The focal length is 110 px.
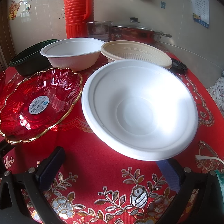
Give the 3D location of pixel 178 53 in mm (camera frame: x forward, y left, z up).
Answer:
(541, -454, 403)

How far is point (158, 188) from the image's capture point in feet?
0.270

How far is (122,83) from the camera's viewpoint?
0.451 ft

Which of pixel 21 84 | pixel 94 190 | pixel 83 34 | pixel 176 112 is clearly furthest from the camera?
pixel 83 34

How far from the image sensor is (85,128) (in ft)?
0.421

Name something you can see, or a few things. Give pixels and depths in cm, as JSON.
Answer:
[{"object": "large white bowl", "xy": [138, 110], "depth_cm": 13.5}, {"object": "lidded steel pot", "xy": [136, 32], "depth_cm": 28.1}, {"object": "black lid", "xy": [177, 65], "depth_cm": 24.3}, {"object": "red plate", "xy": [40, 105], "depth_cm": 15.0}]

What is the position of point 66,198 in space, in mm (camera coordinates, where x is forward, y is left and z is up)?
(74, 47, -88)

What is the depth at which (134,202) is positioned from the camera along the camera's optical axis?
0.246ft

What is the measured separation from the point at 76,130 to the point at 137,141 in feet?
0.245

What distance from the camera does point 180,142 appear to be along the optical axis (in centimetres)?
7.9

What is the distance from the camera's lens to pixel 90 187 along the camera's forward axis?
85 mm

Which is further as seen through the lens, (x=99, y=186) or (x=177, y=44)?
(x=177, y=44)

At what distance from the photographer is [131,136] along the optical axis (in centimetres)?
11.3

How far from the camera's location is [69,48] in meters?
0.238

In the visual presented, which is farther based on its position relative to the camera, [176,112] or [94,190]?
[176,112]

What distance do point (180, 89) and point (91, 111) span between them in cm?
11.6

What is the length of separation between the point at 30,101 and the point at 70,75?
9.0 cm

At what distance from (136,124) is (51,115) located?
0.119 metres
